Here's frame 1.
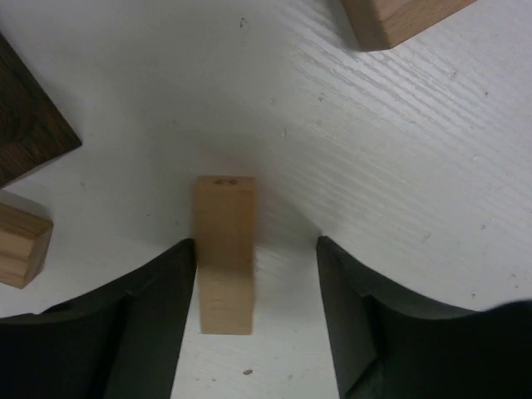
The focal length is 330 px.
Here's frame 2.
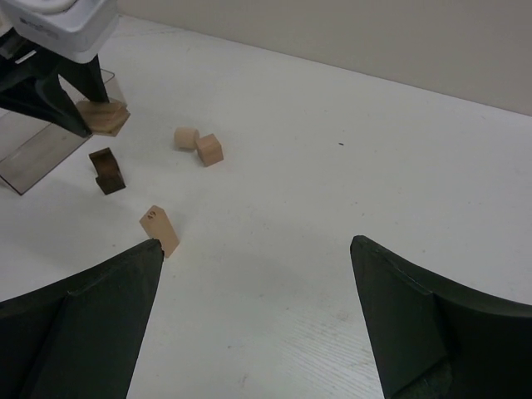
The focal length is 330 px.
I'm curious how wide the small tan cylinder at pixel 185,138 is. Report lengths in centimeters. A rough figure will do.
4
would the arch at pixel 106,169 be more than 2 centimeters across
Yep.
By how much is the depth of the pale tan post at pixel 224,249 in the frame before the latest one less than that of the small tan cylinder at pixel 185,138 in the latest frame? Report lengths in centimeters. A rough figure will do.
35
